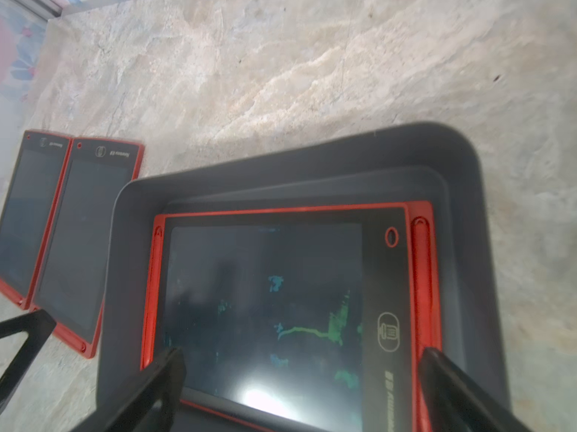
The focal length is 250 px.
How much more forward travel do the fingers need to be level with the tablet near (294, 299)?
1: 15 centimeters
2: 8 centimeters
3: 4 centimeters
4: 2 centimeters
2
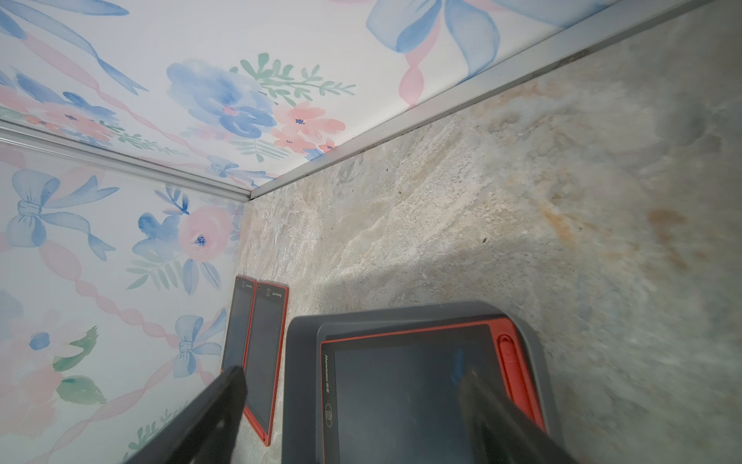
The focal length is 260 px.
How much more forward travel do the fingers need to be level with the tablet near (261, 363)?
1: 26 centimeters
2: 103 centimeters
3: 206 centimeters
4: 52 centimeters
1
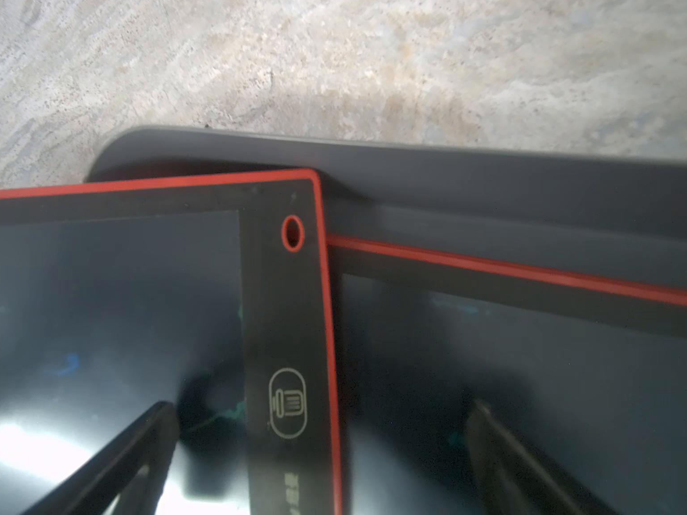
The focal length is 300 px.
How much more forward travel do the fingers need to be level with the tablet near (100, 298)? (in centimetres) No need to be exact.
2 centimeters.
